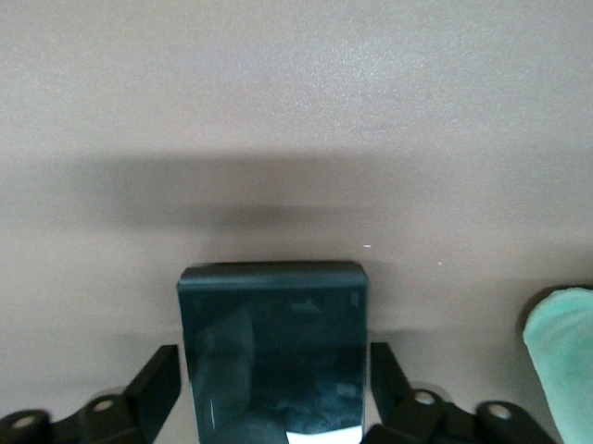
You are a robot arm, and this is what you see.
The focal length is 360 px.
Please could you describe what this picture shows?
A dark, glossy object sits between two black gripper fingers on a pale surface, with part of a mint-green cloth at the right edge.
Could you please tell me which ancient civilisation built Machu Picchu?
The Inca
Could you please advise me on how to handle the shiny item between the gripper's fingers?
Grip it gently but securely by its sides, as its smooth surface could slip or scratch.
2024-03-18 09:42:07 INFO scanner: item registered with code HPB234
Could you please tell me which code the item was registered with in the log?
The item was registered with the code HPB234.
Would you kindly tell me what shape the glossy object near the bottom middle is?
Rectangular with rounded corners
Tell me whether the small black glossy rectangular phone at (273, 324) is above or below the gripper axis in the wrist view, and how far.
up 2.7 cm
